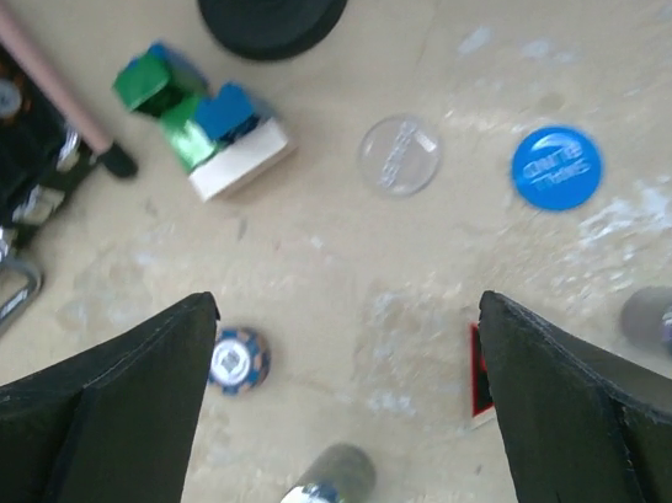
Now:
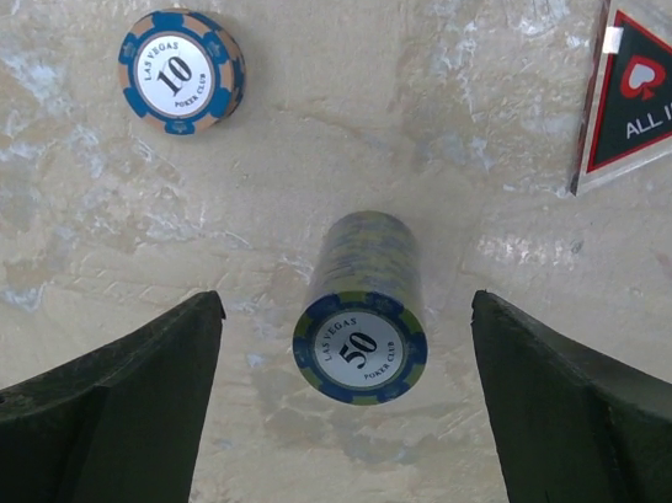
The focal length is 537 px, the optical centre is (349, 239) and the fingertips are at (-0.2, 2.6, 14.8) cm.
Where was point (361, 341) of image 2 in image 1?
out of view
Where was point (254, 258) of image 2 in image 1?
[271, 478]
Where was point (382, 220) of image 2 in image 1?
[347, 449]
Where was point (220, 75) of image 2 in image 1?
[254, 361]
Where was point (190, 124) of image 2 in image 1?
[236, 389]
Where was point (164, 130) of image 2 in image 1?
[222, 393]
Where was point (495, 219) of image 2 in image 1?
[421, 449]
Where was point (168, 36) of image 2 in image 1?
[228, 341]
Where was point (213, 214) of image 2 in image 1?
[247, 446]
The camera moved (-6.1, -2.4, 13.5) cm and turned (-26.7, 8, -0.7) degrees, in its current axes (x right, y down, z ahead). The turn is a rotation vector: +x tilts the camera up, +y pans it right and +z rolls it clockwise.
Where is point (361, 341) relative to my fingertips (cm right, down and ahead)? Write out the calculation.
Same point in image 1: out of view, so can't triangulate
Depth by eye ≈ 15.5 cm
Right of the camera = (x - centre x) * depth / focal length = (361 - 349) * 15.5 / 537 = 0.3 cm
Down from the camera = (y - centre y) * depth / focal length = (341 - 239) * 15.5 / 537 = 2.9 cm
Offset = (right, down, depth) - fingertips = (0.3, 2.9, 15.5) - (-0.2, 2.6, 14.8) = (0.5, 0.3, 0.7) cm
If I closed now, would that point be between the fingertips? yes
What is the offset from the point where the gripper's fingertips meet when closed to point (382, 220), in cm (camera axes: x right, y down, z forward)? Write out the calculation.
Same point in image 1: (347, 449)
Lens distortion: small
Corrected for the turn = (347, 449) rotated by (26.7, -8, 0.7) degrees = (272, 189)
Parallax in x = 272 - 382 = -110 px
Pixels from centre = 272 - 349 = -77 px
Depth = (focal length * move right - pixels from centre * move ahead) / parallax = (537 * (-6.1) - (-77) * 13.5) / (-110) = (-3275.7 - (-1039.5)) / (-110) = -2236.2 / (-110) = 20.3 cm
Right of the camera = (x - centre x) * depth / focal length = (382 - 349) * 20.3 / 537 = 1.2 cm
Down from the camera = (y - centre y) * depth / focal length = (220 - 239) * 20.3 / 537 = -0.7 cm
Offset = (right, down, depth) - fingertips = (1.2, -0.7, 20.3) - (-0.2, 2.6, 14.8) = (1.4, -3.3, 5.5) cm
If I closed now, would that point be between the fingertips? no
